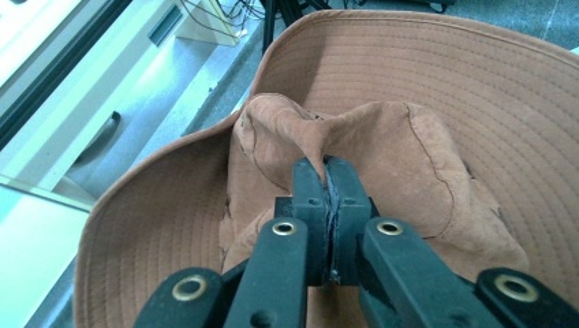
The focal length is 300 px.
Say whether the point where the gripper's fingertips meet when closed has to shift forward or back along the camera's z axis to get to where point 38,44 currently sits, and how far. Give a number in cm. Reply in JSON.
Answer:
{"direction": "forward", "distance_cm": 96.9}

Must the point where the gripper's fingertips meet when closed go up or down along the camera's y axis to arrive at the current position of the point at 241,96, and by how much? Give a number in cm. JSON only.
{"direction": "up", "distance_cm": 35.8}

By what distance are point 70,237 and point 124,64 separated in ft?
2.65

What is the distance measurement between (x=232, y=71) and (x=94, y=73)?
2.181 ft

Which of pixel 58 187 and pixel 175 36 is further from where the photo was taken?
pixel 175 36

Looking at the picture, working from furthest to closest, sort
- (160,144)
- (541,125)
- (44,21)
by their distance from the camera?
(160,144), (44,21), (541,125)

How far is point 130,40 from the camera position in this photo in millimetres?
1261

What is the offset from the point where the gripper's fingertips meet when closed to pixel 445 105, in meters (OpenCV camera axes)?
(0.092, -0.045, 0.078)

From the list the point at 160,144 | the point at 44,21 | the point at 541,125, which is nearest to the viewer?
the point at 541,125

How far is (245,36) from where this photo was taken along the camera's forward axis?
1.74 meters

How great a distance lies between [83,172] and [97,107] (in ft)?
2.09

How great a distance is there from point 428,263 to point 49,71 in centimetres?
110.0

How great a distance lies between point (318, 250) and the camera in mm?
84

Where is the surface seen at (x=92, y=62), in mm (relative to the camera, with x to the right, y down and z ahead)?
(-790, -408, 1175)

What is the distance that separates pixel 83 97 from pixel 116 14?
0.45m

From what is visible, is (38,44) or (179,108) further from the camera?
(179,108)

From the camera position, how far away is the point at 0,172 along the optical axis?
1076 mm

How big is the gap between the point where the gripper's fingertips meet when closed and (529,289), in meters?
0.07

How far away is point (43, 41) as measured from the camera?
1.09 metres

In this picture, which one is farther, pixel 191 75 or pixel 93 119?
pixel 191 75

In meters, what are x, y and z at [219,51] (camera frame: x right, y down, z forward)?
(-0.420, -0.673, 1.762)

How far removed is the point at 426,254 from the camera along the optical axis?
64mm

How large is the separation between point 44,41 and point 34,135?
353 millimetres

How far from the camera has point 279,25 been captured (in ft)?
5.29

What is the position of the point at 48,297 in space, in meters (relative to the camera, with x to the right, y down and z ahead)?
(-1.085, 0.598, 1.323)

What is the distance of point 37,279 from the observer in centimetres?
128.6

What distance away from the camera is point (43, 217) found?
3.945ft
